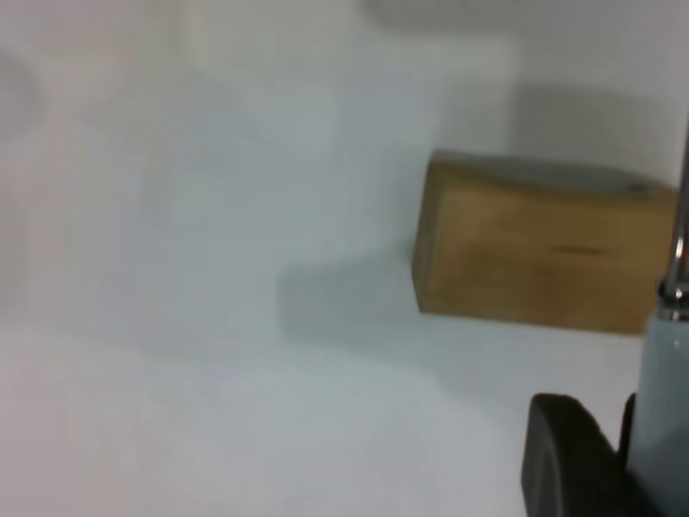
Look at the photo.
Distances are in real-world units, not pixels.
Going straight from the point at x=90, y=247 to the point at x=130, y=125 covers 3.7 cm.
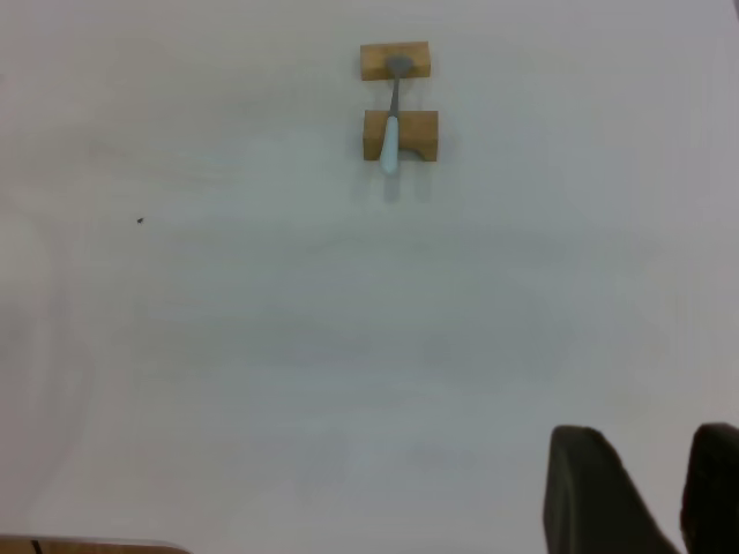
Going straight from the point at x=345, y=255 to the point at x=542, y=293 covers 15.1 cm.
